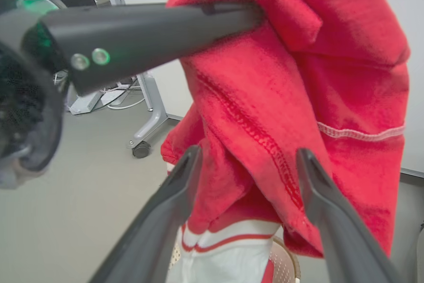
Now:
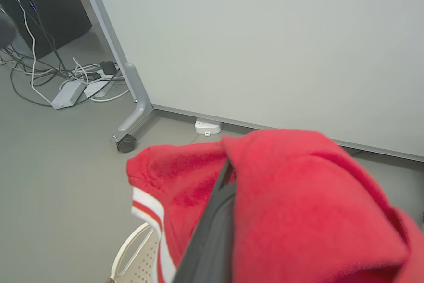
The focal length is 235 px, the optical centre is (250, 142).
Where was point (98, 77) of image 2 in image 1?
[114, 86]
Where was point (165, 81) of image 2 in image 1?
[181, 93]
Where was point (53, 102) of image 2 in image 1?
[71, 107]
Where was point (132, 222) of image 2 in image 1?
hidden
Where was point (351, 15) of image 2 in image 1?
hidden
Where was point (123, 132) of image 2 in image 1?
[139, 138]
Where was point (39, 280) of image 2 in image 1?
[55, 274]
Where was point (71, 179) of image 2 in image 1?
[88, 181]
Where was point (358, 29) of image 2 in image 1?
hidden
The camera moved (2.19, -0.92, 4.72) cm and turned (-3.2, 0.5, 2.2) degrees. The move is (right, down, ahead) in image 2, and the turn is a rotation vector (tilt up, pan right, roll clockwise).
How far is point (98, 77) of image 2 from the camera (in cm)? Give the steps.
In image 1: (114, 86)
Lens distortion: small
With the camera's turn undone = (114, 86) rotated by (3.2, -0.5, -2.2) degrees = (107, 77)
Shift in x = 107 − 98 = 9 px, too small to triangulate
Depth ≈ 118.3 cm
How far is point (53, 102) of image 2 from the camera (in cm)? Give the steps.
In image 1: (71, 107)
Lens distortion: too large to triangulate
Depth ≈ 104.0 cm
